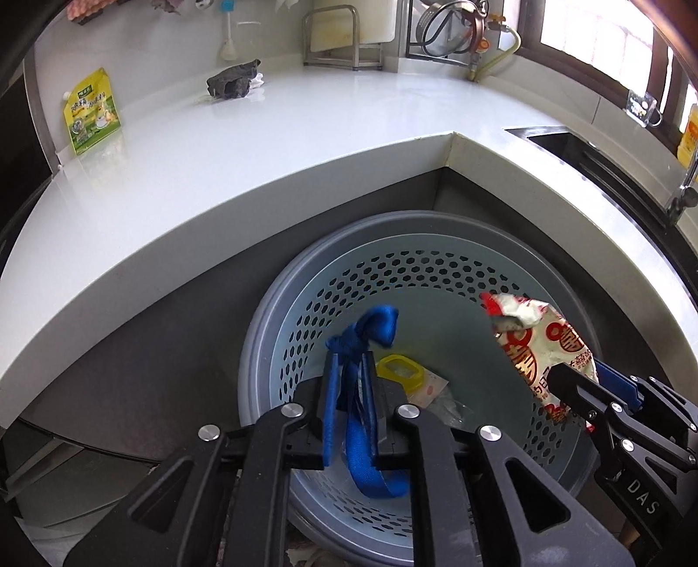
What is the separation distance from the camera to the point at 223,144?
0.164 meters

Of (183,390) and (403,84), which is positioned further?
(403,84)

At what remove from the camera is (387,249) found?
0.232m

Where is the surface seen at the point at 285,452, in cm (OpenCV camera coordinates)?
(-1.8, 4.5, 6.3)

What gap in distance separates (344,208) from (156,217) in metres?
0.126

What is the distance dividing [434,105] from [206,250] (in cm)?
28.9

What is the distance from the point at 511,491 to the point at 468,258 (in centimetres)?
22.4

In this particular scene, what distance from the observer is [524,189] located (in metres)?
0.169

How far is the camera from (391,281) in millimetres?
268

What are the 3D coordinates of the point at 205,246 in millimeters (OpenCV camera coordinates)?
(-77, -24, 127)

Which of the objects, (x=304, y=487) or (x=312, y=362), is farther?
(x=312, y=362)

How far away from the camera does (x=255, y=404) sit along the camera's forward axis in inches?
5.03

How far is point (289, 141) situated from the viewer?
161 millimetres

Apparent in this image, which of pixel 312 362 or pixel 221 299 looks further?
pixel 312 362

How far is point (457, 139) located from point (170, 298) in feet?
0.824

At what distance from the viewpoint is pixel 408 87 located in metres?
0.318

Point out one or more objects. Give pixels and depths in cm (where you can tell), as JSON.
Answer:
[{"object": "yellow-rimmed packet", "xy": [399, 371], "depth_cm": 36.9}, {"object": "perforated bin", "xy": [436, 279], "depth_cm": 26.8}, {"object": "blue ribbon", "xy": [371, 331]}]

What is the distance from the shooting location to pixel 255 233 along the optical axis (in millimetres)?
146
